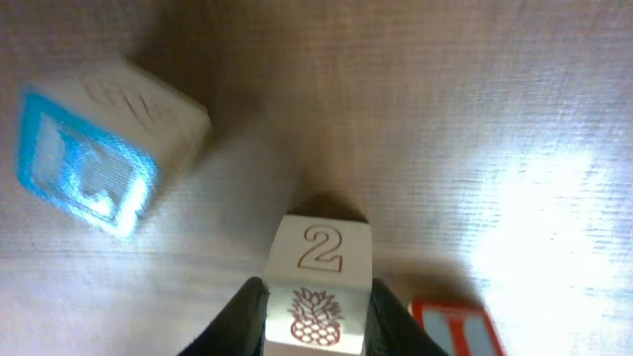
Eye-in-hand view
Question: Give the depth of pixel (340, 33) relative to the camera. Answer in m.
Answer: 0.084 meters.

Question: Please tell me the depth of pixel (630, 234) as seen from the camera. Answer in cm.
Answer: 10.1 centimeters.

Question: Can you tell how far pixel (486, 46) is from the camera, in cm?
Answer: 8.1 centimeters.

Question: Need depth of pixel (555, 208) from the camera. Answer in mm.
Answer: 100 millimeters.

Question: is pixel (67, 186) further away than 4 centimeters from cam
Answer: Yes.

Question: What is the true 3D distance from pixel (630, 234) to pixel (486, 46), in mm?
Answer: 79 millimeters.

